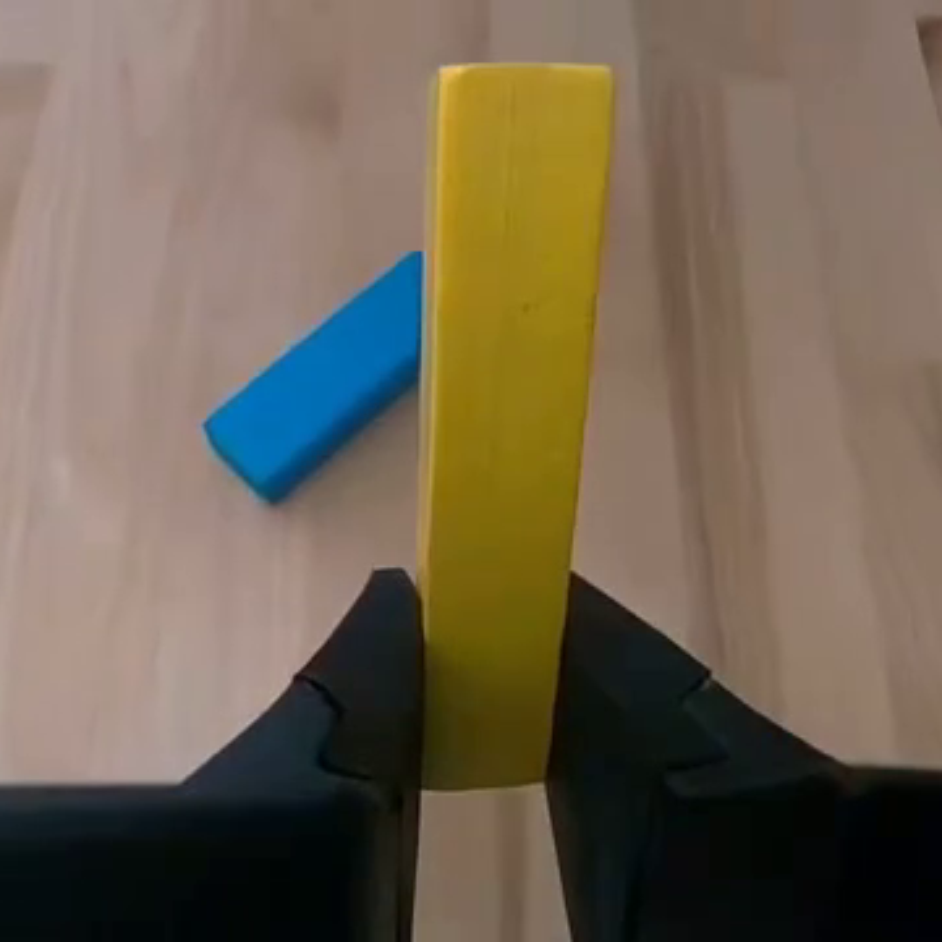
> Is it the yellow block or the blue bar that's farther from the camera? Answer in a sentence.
In this photo, of the yellow block and the blue bar, the more distant one is the blue bar.
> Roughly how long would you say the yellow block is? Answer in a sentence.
The overall length of the yellow block works out to 6.9 cm.
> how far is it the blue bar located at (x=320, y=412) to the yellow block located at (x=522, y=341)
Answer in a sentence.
distance from the blue bar to the yellow block is roughly 13.9 cm
